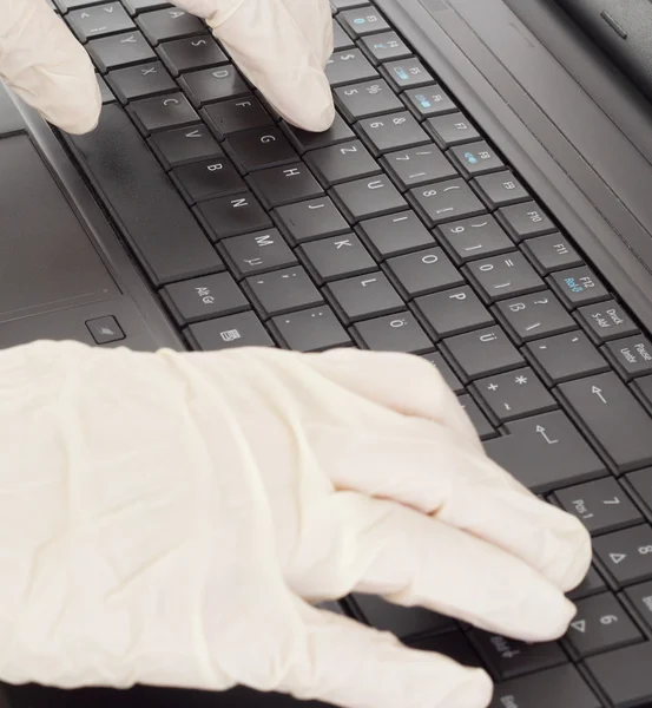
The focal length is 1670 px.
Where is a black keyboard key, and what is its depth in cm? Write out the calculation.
Location: (144, 196)
Edge pixels: (97, 128), (191, 276)
Size in pixels = √((191 − 97)² + (276 − 128)²) = 175 px
Physical size ≈ 5.4 cm
Distance from the camera = focal length × physical size ÷ size in pixels = 1670 × 5.4 ÷ 175 = 51.5 cm
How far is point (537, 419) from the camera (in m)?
0.471
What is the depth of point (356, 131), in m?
0.544
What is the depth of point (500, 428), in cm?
46.8
